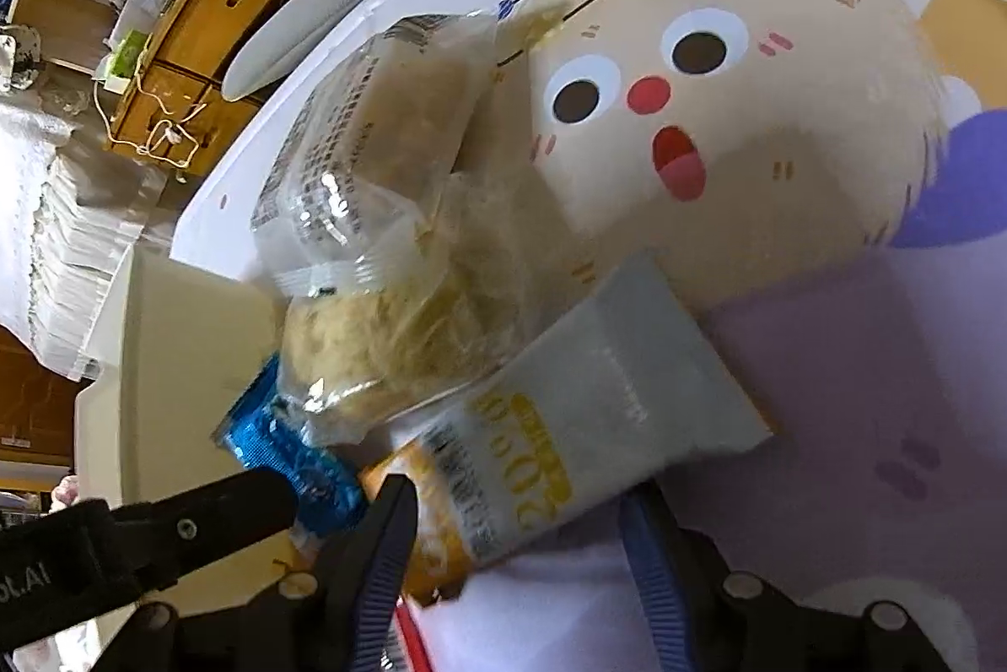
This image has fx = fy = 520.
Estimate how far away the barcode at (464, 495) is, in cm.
14.6
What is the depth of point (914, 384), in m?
0.092
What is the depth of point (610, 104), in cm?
15.0
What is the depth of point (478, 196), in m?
0.155
